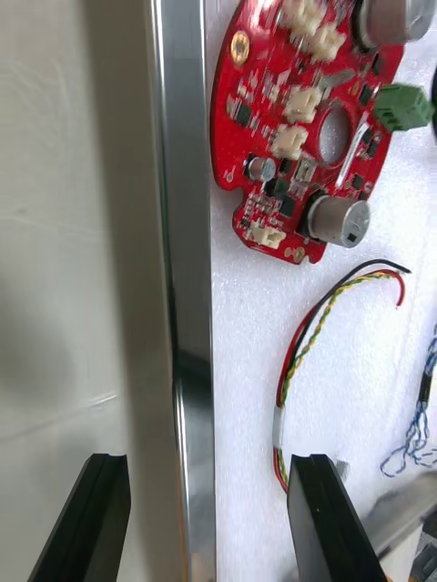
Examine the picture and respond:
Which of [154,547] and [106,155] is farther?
[154,547]

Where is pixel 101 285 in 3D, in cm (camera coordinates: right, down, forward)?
(-3.4, -0.2, 11.2)

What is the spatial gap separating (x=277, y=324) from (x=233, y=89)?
98mm

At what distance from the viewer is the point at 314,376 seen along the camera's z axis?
19.9cm

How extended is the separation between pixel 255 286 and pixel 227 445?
79mm

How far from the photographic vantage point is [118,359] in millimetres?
123

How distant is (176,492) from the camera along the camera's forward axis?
16.1cm

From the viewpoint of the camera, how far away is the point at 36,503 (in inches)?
4.80

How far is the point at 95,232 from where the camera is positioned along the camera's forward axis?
105mm

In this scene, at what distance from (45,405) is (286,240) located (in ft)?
0.34

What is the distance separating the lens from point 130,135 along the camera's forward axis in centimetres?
10.2

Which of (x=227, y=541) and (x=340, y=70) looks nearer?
(x=340, y=70)

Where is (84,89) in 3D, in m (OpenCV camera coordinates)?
(-0.033, -0.052, 0.092)

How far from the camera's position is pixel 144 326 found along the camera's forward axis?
12.4 cm

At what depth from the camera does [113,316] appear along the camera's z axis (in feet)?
0.38

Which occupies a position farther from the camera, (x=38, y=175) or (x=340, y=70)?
(x=340, y=70)

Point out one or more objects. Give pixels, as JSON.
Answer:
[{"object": "round red circuit board", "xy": [305, 128]}]
